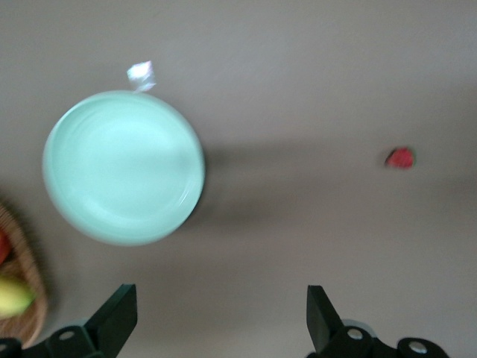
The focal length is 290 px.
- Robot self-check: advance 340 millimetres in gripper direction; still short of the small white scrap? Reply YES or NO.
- NO
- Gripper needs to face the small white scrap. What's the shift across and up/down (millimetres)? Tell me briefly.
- Adjust 117 millimetres left and 179 millimetres up.
